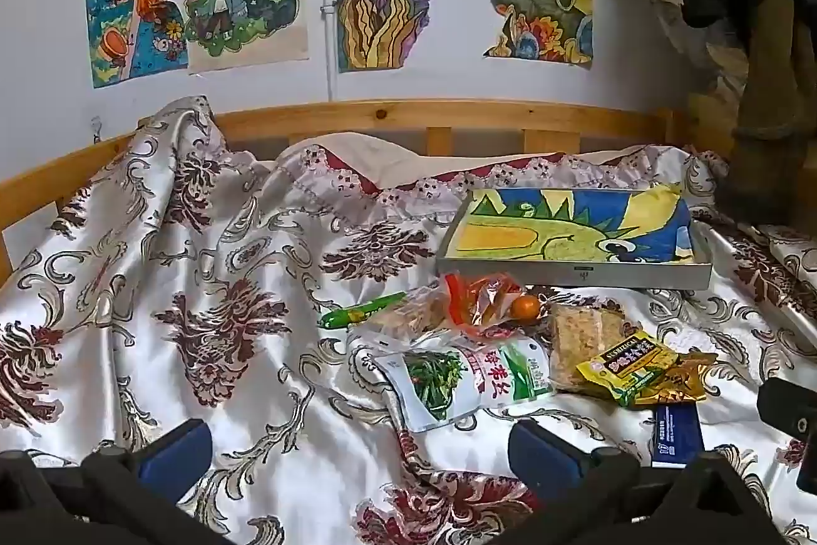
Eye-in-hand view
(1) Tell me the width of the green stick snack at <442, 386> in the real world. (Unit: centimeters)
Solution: Roughly 5.7 cm.
